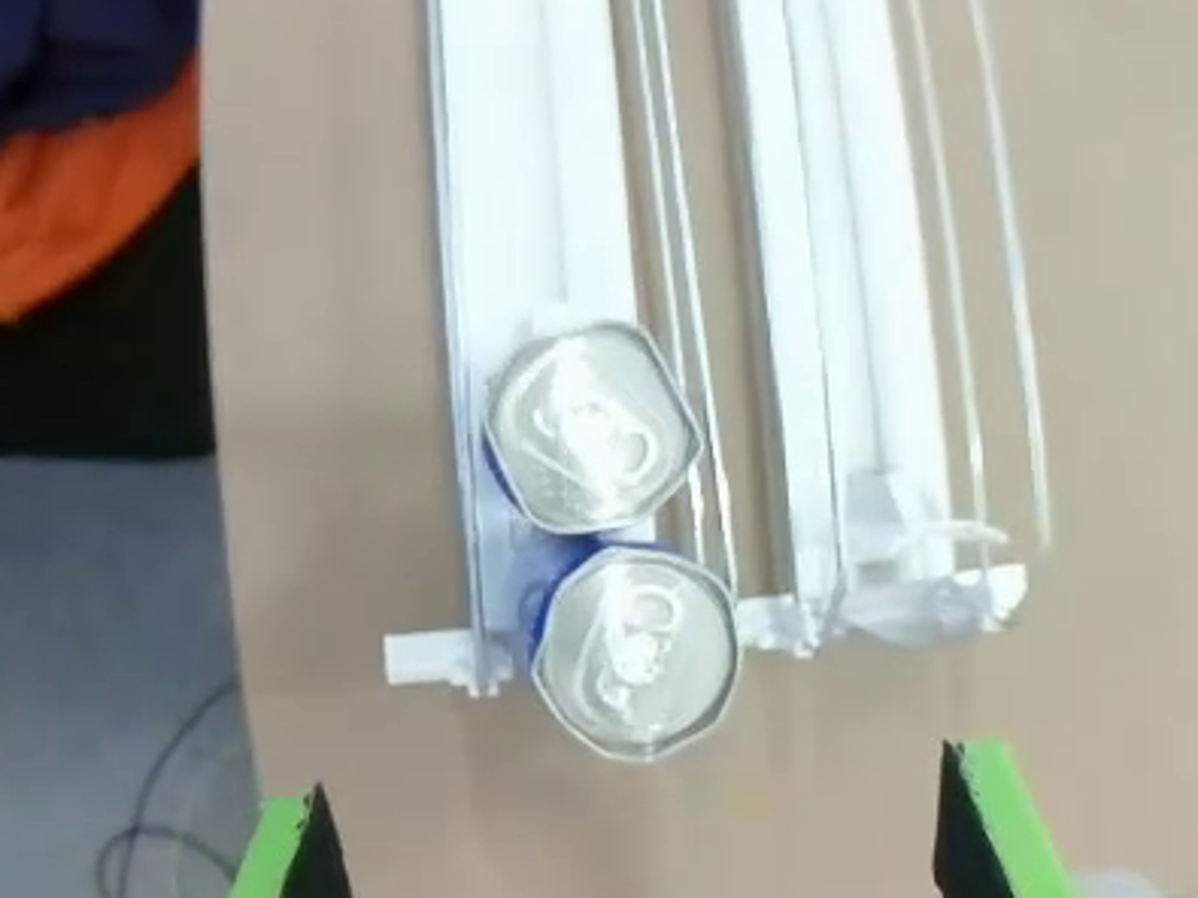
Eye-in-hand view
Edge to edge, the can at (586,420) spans 4.7 cm.
